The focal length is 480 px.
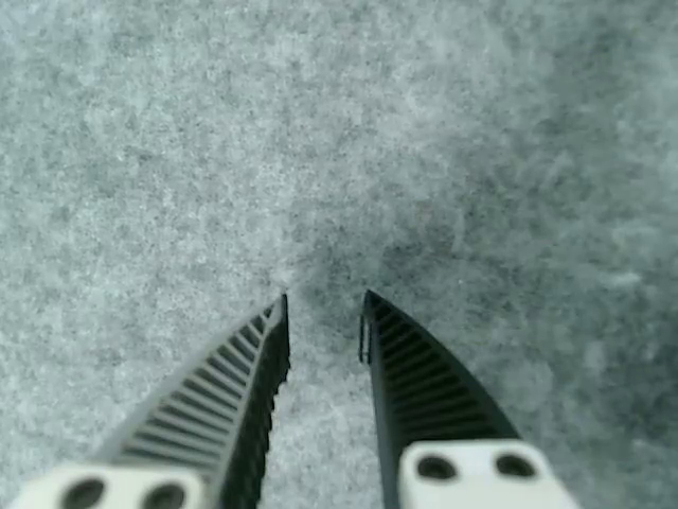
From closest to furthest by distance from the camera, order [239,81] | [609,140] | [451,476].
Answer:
1. [451,476]
2. [609,140]
3. [239,81]

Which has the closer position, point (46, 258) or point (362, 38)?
point (362, 38)

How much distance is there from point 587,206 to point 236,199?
3.32 inches

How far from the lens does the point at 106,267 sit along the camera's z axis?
0.141 m

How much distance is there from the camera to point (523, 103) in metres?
0.107

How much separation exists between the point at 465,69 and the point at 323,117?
3.5cm

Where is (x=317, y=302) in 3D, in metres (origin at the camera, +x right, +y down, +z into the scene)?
(-0.003, 0.013, 0.123)

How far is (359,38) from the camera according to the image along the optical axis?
0.377 ft

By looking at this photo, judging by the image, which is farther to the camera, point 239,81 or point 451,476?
point 239,81

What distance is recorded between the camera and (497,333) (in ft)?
0.370

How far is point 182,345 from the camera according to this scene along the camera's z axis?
0.134m

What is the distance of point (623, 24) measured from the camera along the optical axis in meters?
0.098

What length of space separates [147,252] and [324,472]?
77mm

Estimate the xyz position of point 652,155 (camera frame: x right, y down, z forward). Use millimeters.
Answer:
(67, -20, 101)

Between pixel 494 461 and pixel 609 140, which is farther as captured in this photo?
pixel 609 140

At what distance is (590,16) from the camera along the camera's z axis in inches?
3.91

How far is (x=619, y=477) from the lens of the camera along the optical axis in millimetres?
111

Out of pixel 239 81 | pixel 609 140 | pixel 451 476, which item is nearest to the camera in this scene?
pixel 451 476

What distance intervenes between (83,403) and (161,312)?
1.51 inches

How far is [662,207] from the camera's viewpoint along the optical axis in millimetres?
102

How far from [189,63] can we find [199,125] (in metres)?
0.017

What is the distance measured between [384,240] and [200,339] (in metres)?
0.057

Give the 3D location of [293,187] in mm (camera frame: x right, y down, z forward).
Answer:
(-9, -16, 123)
